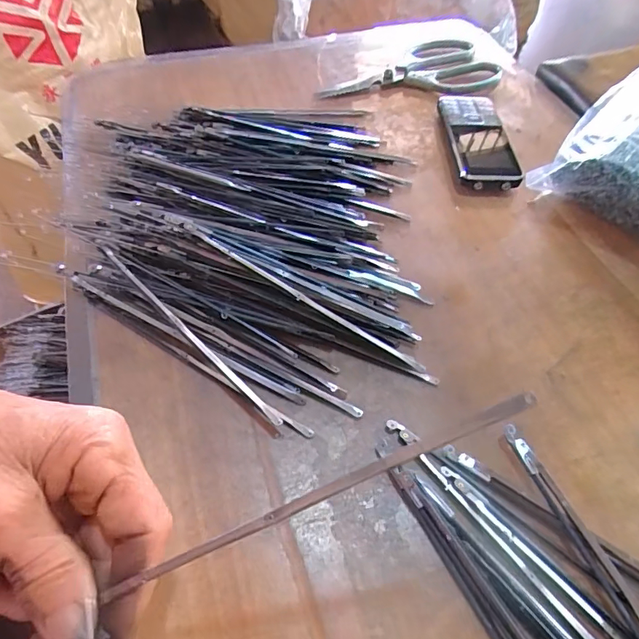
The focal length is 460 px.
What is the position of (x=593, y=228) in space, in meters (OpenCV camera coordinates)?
(0.219, -0.073, 0.369)

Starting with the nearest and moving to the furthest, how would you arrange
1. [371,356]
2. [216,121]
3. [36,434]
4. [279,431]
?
[36,434]
[279,431]
[371,356]
[216,121]

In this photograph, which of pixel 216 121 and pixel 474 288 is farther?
pixel 216 121

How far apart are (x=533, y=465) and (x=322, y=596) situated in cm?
12.9

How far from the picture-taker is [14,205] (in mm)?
795

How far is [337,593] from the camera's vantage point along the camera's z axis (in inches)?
8.62

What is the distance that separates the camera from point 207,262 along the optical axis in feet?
1.02

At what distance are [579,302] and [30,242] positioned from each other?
3.036ft

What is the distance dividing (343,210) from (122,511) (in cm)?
25.9

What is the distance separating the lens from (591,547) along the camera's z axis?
0.23m

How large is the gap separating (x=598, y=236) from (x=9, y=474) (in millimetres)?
404

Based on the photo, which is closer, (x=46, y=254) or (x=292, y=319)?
(x=292, y=319)

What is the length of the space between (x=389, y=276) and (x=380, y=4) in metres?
0.73

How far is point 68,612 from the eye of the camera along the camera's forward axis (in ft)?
0.54

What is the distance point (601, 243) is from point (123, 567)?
0.38 m

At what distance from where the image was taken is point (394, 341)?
296mm

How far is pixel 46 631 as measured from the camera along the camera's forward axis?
16.2cm

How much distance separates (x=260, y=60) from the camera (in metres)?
0.49

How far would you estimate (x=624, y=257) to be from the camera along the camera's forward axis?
1.166 feet

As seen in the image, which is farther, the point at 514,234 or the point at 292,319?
the point at 514,234

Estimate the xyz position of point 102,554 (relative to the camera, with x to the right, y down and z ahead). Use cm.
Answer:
(-8.5, 9.3, 18.2)

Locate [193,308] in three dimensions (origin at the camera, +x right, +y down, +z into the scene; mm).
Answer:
(-82, -7, 299)

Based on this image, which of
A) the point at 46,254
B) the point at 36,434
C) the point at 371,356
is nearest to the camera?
the point at 36,434
